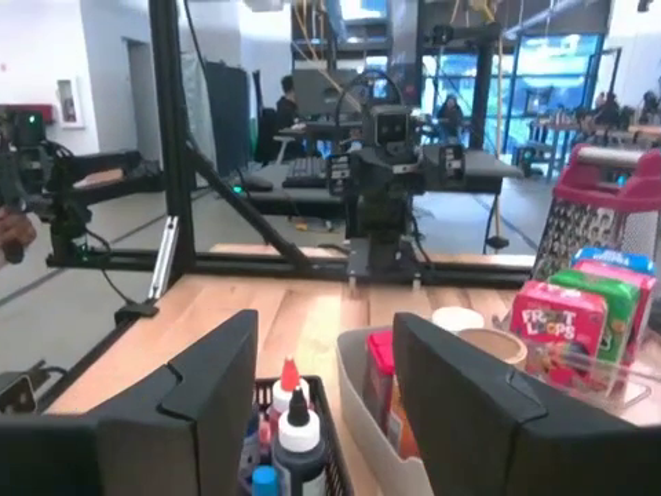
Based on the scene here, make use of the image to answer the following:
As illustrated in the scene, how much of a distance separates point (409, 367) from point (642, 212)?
0.587m

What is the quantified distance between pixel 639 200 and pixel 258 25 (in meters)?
4.596

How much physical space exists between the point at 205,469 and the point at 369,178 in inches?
20.54

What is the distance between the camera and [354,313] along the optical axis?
66.4 cm

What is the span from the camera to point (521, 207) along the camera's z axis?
4.261 metres

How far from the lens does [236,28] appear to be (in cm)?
442.8

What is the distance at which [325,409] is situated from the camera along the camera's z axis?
1.252ft

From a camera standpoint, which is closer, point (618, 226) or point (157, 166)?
point (618, 226)

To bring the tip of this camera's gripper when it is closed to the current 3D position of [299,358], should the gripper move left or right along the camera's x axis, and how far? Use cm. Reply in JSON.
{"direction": "left", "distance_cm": 4.0}

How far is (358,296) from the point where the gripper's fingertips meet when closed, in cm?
61.9

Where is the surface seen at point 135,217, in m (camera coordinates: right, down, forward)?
(-1.822, -0.289, 4.024)

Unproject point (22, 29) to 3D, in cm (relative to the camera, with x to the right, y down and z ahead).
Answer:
(-313.8, -223.1, 427.4)

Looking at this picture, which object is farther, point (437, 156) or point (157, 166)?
point (157, 166)

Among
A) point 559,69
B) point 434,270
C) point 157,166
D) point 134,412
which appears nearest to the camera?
point 134,412

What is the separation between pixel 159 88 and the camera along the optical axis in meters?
0.692

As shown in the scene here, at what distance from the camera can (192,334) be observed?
1.936 feet

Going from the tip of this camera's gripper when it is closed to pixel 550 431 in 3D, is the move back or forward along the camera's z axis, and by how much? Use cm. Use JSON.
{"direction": "back", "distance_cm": 5.3}

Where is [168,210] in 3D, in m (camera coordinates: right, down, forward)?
(-0.284, -0.066, 0.761)

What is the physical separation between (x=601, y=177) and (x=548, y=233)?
9.6 cm

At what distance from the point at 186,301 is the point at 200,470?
66.5 centimetres

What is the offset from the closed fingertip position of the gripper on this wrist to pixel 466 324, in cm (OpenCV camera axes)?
(11.8, 4.9, 29.7)

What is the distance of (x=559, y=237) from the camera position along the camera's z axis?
628mm

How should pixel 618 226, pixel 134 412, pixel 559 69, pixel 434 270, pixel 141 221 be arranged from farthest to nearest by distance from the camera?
pixel 559 69, pixel 141 221, pixel 434 270, pixel 618 226, pixel 134 412

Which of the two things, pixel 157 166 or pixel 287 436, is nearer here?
pixel 287 436

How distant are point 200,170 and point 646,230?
641 millimetres

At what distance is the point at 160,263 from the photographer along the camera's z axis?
726 mm

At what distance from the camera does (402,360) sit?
0.099 metres
